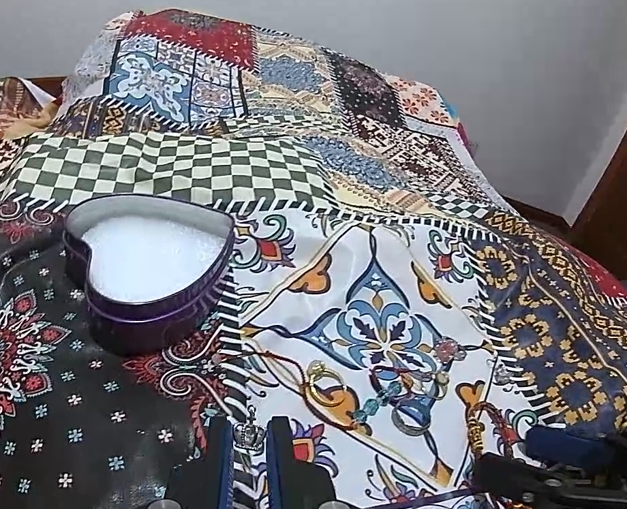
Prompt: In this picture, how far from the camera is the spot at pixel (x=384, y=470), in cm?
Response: That's 17.6cm.

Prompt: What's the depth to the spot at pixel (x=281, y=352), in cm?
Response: Estimated at 21.4cm.

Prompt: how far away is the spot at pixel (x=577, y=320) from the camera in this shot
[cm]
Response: About 27.5cm from the camera.

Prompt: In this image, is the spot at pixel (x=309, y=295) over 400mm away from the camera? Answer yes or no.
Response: no

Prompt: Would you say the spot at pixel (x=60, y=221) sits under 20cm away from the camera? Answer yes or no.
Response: no

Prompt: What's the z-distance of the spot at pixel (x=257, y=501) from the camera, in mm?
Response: 144mm from the camera.

